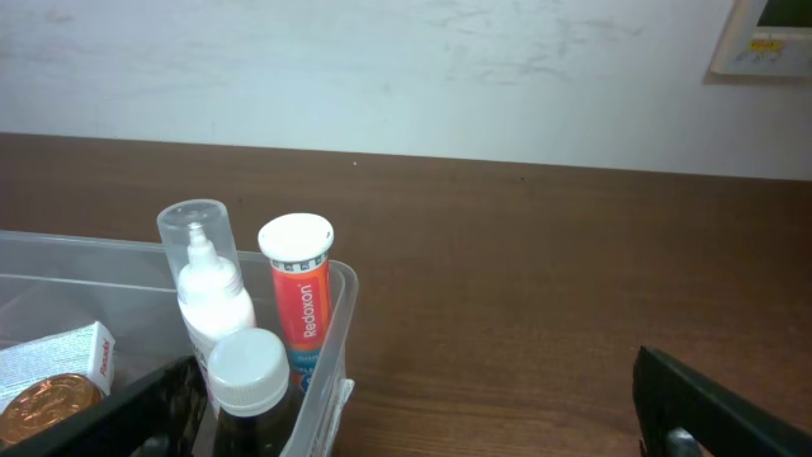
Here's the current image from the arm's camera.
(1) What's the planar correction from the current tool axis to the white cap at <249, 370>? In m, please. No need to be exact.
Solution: To center the white cap at <249, 370> on the tool axis, the gripper moves 0.06 m to the left and 0.04 m down.
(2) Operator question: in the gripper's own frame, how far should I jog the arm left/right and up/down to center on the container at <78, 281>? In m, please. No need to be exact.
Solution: The sideways and vertical offset from the gripper's axis to the container at <78, 281> is 0.21 m to the left and 0.07 m down.
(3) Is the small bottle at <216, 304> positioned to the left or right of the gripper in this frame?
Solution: To grasp the small bottle at <216, 304>, the jaws have to slide left.
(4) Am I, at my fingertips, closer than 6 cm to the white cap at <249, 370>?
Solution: No.
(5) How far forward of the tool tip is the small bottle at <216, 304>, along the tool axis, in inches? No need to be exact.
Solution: Along the gripper's pointing direction, the small bottle at <216, 304> lies ahead of the fingertips by 3 in.
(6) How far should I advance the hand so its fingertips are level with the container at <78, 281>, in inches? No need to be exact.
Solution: In the gripper's forward direction, the gap from the tips to the container at <78, 281> measures 6 in.
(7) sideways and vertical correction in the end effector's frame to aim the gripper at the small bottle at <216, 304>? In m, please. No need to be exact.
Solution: The in-plane displacement from the gripper axis to the small bottle at <216, 304> amounts to 0.09 m to the left and 0.04 m down.
